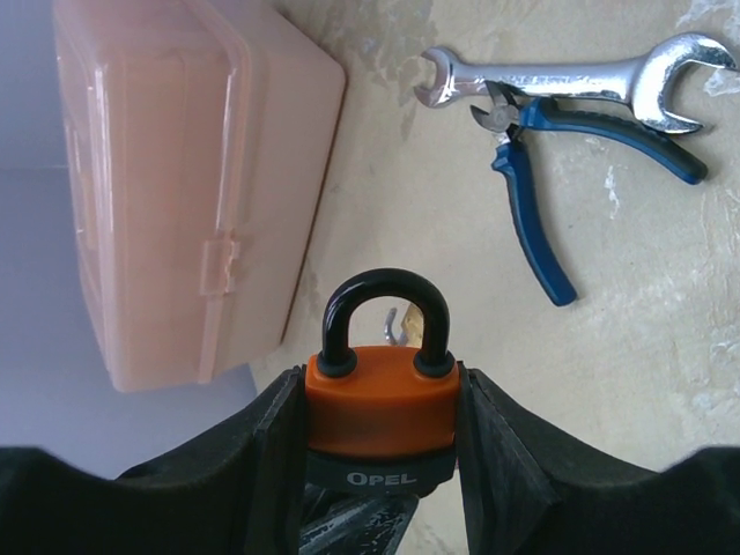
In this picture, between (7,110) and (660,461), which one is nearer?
(660,461)

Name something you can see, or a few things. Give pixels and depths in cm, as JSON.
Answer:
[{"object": "orange padlock", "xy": [382, 405], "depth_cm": 13.0}, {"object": "silver wrench", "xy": [569, 79], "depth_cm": 28.7}]

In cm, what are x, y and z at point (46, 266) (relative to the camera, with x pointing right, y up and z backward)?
(-49.3, 1.7, -78.3)

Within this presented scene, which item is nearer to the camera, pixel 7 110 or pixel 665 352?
pixel 665 352

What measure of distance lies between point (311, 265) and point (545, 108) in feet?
1.185

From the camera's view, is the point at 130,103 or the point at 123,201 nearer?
the point at 130,103

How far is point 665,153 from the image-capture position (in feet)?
0.798

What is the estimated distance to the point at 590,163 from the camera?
294 millimetres

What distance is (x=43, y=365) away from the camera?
728mm

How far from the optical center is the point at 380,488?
0.144 m

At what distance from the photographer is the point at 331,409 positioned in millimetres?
132

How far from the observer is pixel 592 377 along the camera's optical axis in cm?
31.6

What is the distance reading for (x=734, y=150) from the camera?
0.763ft

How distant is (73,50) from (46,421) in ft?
1.725

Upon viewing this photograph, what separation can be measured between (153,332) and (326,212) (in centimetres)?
22.5

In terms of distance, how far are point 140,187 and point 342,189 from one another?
0.188 meters

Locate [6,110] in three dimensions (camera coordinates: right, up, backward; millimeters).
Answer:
(-503, 231, -713)

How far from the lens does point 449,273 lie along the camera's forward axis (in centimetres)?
40.9
